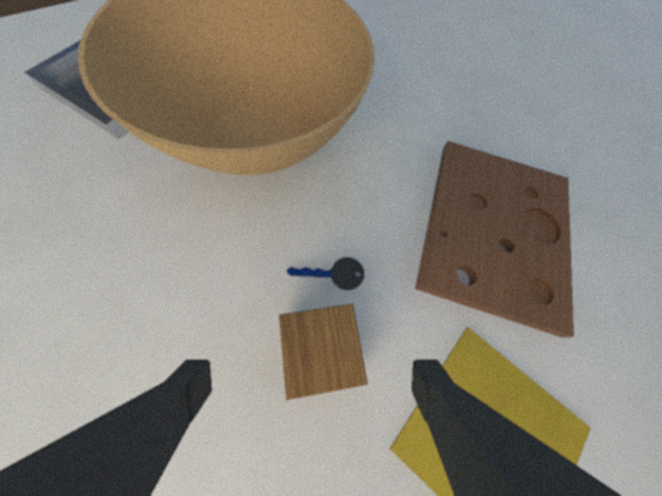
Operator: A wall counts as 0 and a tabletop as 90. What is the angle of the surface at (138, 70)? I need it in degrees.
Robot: 28°
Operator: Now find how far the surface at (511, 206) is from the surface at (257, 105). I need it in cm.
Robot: 23.2 cm
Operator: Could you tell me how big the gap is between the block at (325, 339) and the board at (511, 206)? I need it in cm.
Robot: 5.5 cm
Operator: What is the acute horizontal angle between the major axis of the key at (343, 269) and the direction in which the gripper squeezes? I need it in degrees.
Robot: 10°
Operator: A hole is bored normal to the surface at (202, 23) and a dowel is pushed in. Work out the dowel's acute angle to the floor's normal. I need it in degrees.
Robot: 62°
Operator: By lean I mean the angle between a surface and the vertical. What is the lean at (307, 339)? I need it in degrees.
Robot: 90°
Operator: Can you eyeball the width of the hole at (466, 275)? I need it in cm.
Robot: 1.5 cm
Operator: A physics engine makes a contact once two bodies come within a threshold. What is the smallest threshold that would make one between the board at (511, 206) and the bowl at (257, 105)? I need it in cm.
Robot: 9.5 cm
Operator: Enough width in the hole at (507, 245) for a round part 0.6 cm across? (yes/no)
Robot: yes
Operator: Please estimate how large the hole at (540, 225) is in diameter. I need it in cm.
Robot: 3.3 cm
